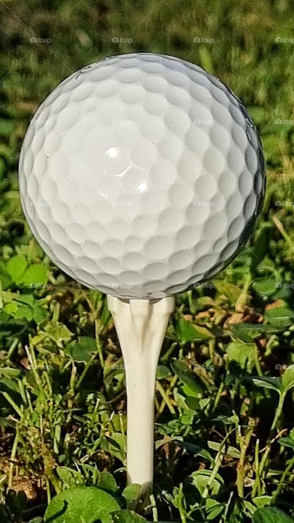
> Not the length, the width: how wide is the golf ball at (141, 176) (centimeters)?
4.0
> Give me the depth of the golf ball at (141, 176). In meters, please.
0.158
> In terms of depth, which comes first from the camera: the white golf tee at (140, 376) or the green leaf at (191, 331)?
white golf tee
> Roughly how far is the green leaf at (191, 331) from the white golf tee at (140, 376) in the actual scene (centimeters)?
4.3
